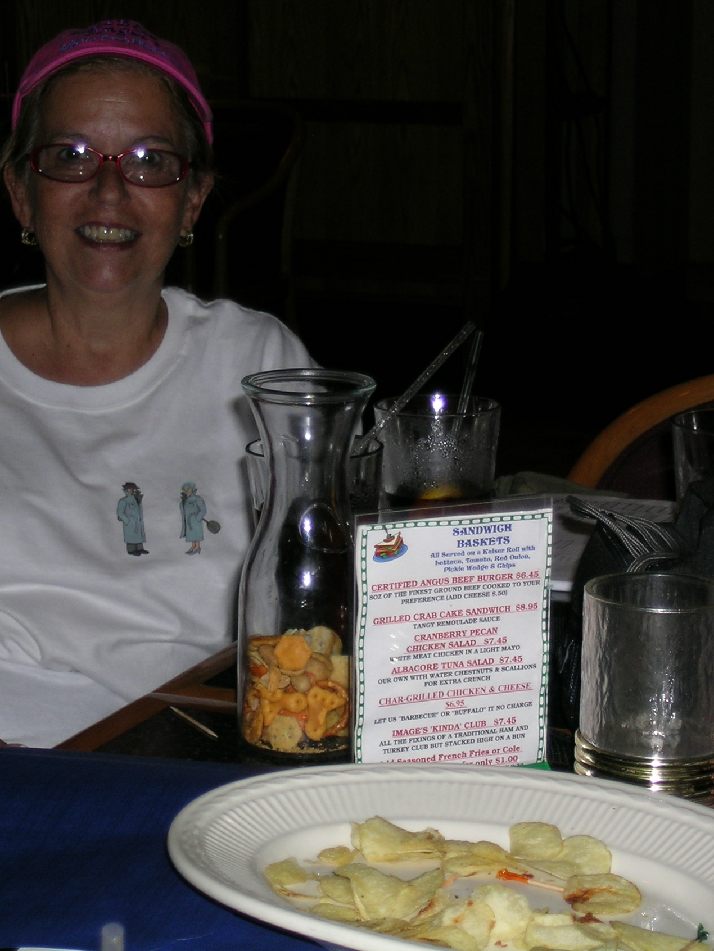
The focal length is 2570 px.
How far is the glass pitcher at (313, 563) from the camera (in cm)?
153.4
